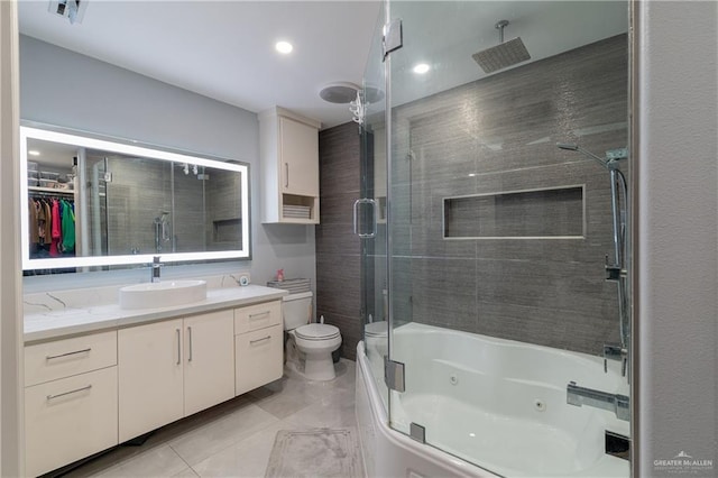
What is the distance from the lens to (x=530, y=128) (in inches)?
73.0

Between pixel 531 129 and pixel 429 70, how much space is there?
0.73 m

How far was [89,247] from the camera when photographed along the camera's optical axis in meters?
1.95

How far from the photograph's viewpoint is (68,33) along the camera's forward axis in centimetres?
170

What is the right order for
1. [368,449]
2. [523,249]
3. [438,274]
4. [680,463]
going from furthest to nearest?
[438,274], [523,249], [368,449], [680,463]

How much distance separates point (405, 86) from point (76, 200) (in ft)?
6.99

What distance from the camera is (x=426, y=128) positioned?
2.19 meters

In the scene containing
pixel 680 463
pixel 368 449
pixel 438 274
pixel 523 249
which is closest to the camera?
pixel 680 463

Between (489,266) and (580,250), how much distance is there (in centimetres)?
49

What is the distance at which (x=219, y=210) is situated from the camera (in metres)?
2.63

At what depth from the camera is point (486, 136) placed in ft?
6.60

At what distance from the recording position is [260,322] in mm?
2271

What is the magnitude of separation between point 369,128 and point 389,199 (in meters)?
0.64

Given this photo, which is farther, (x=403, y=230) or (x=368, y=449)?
(x=403, y=230)

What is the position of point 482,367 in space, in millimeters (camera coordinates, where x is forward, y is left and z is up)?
(1893, -756, -784)

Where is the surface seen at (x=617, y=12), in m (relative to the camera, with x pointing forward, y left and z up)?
(1.15, -0.96, 0.84)

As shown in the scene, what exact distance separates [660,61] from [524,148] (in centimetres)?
151

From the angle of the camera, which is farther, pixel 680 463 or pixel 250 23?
pixel 250 23

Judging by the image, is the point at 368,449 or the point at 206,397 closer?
the point at 368,449

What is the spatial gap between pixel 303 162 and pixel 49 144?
5.61 ft

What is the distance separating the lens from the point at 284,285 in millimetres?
2898

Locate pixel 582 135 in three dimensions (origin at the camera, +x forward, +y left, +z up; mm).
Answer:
(1676, -1209, 561)

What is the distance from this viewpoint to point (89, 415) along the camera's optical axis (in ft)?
5.00
